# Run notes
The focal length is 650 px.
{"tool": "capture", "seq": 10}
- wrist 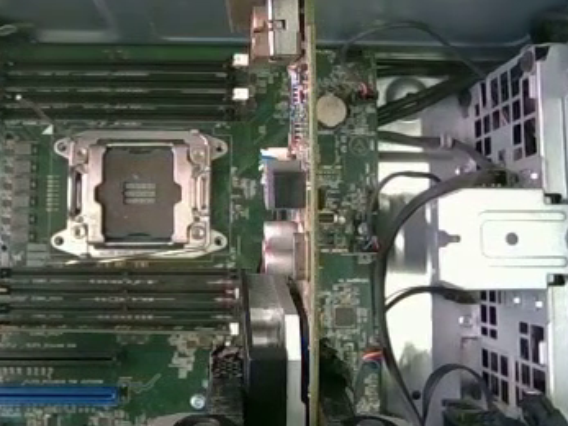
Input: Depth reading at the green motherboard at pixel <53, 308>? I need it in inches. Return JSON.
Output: {"estimate_in": 14.5}
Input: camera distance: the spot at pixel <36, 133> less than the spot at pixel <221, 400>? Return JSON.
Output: {"estimate": false}
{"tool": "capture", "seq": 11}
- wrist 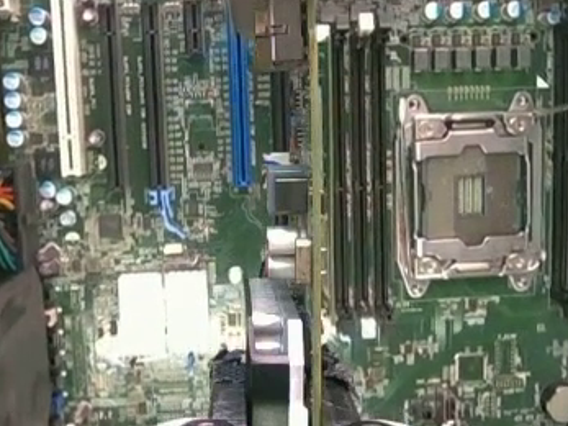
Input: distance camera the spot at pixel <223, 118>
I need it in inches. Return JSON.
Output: {"estimate_in": 12.5}
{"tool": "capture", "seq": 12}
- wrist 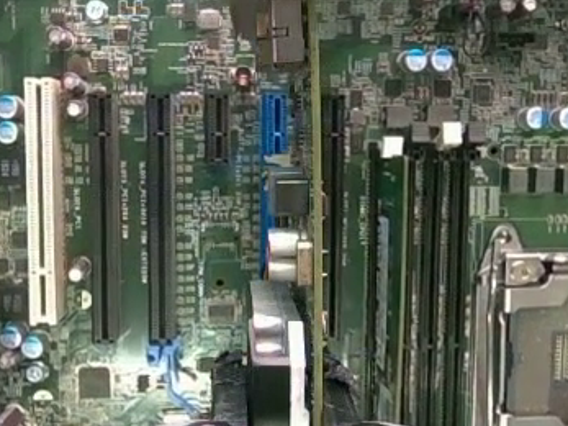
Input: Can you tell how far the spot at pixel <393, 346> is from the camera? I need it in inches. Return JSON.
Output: {"estimate_in": 9.7}
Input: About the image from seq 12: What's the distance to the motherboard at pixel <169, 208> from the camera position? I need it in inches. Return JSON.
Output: {"estimate_in": 9.2}
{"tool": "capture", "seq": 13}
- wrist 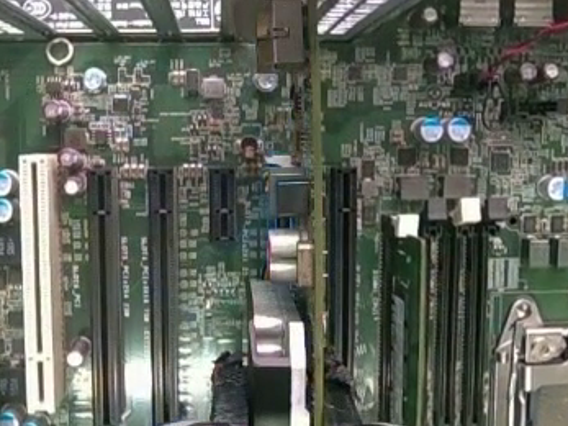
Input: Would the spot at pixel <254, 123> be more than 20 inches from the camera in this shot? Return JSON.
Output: {"estimate": false}
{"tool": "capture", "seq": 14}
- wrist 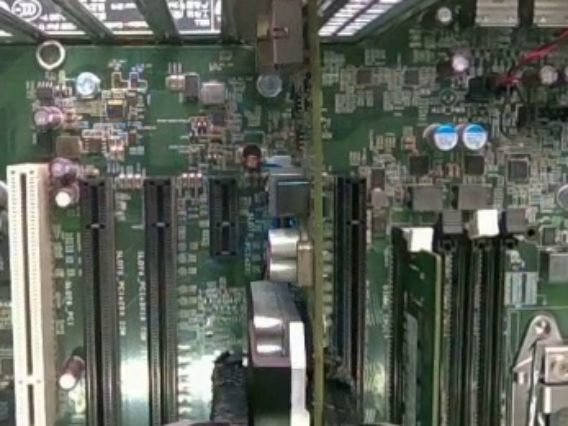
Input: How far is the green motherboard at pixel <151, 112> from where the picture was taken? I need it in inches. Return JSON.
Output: {"estimate_in": 8.1}
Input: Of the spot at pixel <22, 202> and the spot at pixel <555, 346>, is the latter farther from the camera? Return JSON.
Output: {"estimate": true}
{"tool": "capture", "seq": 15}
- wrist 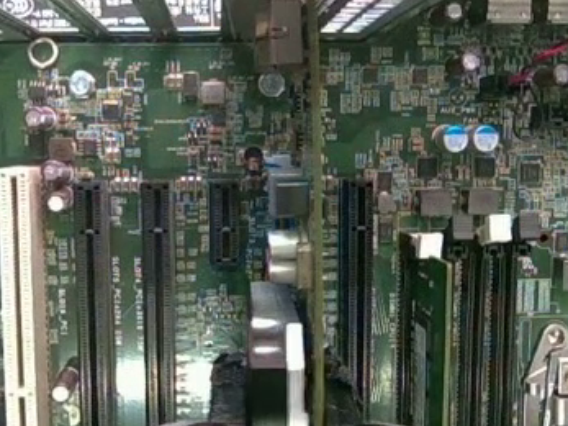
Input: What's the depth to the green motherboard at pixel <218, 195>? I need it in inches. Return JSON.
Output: {"estimate_in": 7.8}
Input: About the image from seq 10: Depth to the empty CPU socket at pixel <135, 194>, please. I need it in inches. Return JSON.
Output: {"estimate_in": 14.9}
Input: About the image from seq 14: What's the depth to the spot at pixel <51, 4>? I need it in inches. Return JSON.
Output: {"estimate_in": 5.7}
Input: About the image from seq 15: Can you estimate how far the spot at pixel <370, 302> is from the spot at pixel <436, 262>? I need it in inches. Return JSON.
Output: {"estimate_in": 1.1}
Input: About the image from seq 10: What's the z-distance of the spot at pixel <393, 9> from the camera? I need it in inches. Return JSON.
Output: {"estimate_in": 13.1}
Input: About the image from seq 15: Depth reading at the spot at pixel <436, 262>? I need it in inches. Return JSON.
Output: {"estimate_in": 7.3}
